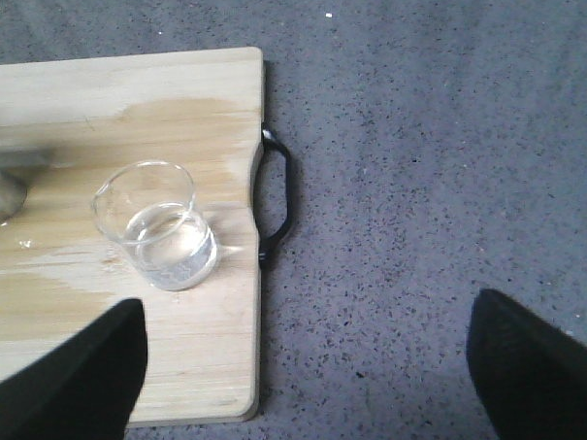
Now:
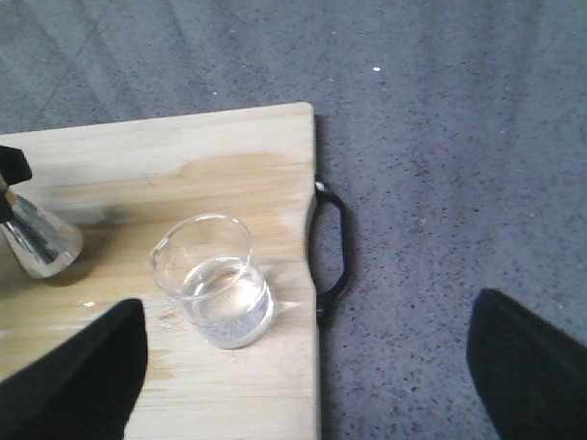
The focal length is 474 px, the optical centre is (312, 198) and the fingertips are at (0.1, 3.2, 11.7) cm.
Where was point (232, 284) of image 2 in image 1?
[175, 229]
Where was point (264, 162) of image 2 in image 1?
[210, 108]
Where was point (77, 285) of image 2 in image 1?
[14, 230]
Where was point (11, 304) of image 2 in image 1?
out of view
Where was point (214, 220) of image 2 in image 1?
[157, 166]
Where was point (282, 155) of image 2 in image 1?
[229, 102]
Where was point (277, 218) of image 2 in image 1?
[223, 165]
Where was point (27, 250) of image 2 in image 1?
out of view
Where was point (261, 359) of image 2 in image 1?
[204, 300]
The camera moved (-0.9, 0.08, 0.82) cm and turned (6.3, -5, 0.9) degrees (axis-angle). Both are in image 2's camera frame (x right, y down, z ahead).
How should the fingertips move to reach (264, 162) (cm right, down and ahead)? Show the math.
Match in image 1: (210, 108)
Lens distortion: small
With the camera's turn undone = (210, 108) rotated by (-6.3, 5, -0.9) degrees = (253, 163)
Parallax in x = 253 - 264 = -11 px
Pixels from centre = 253 - 312 = -59 px
Depth = (focal length * move right - pixels from centre * move ahead) / parallax = (474 * (-0.9) - (-59) * 0.82) / (-11) = (-426.6 - (-48.38)) / (-11) = -378.22 / (-11) = 34.4 cm
Right of the camera = (x - centre x) * depth / focal length = (264 - 312) * 34.4 / 474 = -3.5 cm
Down from the camera = (y - centre y) * depth / focal length = (162 - 198) * 34.4 / 474 = -2.6 cm
Offset = (right, down, depth) - fingertips = (-3.5, -2.6, 34.4) - (0.1, 3.2, 11.7) = (-3.6, -5.8, 22.7) cm
Would the fingertips close on that exact spot? no
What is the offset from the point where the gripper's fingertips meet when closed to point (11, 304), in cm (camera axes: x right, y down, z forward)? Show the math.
Match in image 1: out of view, so can't triangulate
Depth ≈ 29.8 cm
Right of the camera ≈ -18.7 cm
Down from the camera ≈ 6.6 cm
Offset = (right, down, depth) - fingertips = (-18.7, 6.6, 29.8) - (0.1, 3.2, 11.7) = (-18.8, 3.4, 18.1) cm
Would the fingertips close on that exact spot? no
